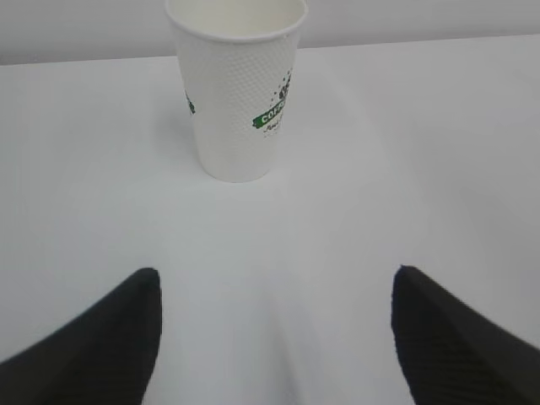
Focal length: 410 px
<question>Let me check the distance from pixel 88,253 to pixel 441,360. Use inches. Digits only.</question>
<answer>8.8</answer>
<question>Say which is more distant from the camera: pixel 88,253 or pixel 441,360.</question>
<answer>pixel 88,253</answer>
<question>Depth to pixel 230,343, please. Use inches. Digits only.</question>
<answer>8.6</answer>
<question>Which is further into the scene, pixel 302,293 or pixel 234,148?</question>
<answer>pixel 234,148</answer>
<question>I need to know if pixel 20,209 is closer than 6 inches to the camera. Write 1 for yes and 0 for no.</question>
<answer>0</answer>
<question>Compute the norm of the vector from pixel 329,210 to pixel 234,148. Use inches. Digits only.</question>
<answer>3.1</answer>
<question>Could you estimate how far pixel 329,210 is from the camera in inches? Digits only.</question>
<answer>11.6</answer>
